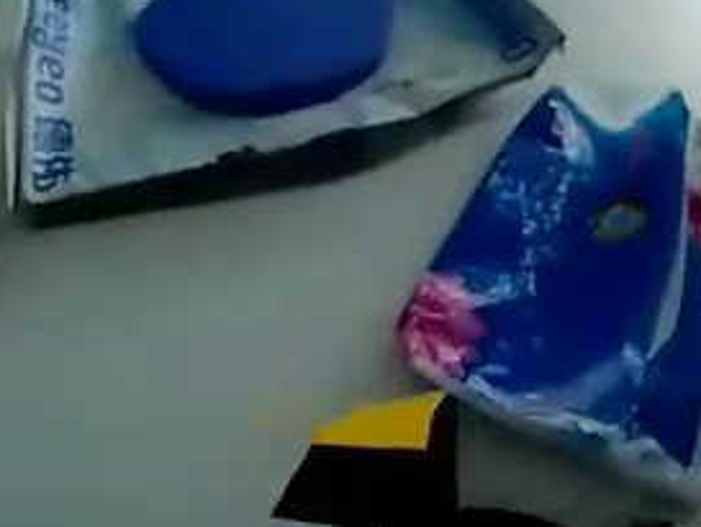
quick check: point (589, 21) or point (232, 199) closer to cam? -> Point (232, 199)
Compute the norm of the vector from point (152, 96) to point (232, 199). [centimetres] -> 5.0 centimetres
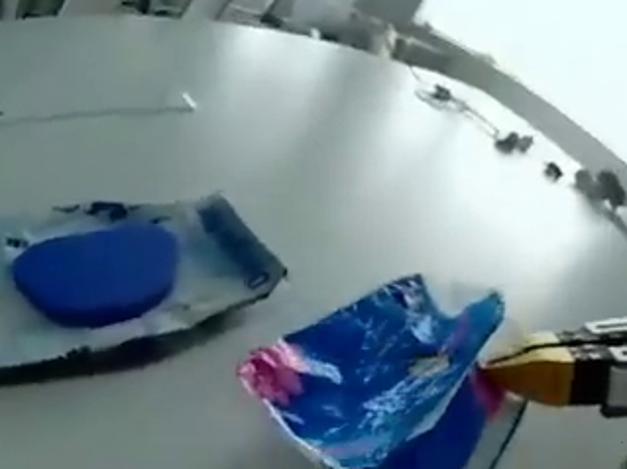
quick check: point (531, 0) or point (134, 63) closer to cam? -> Point (134, 63)
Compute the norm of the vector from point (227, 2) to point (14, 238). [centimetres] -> 183.4 centimetres
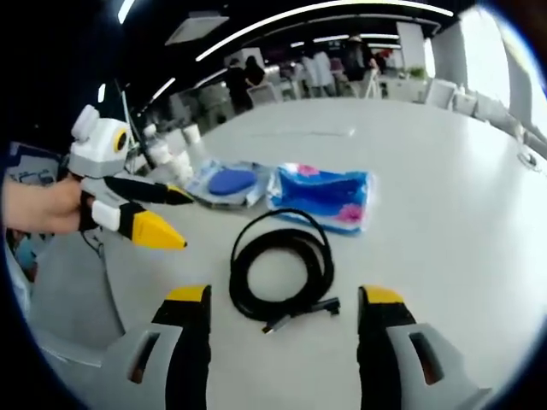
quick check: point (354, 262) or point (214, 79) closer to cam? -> Point (354, 262)
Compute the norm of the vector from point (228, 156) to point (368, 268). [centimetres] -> 43.2 centimetres
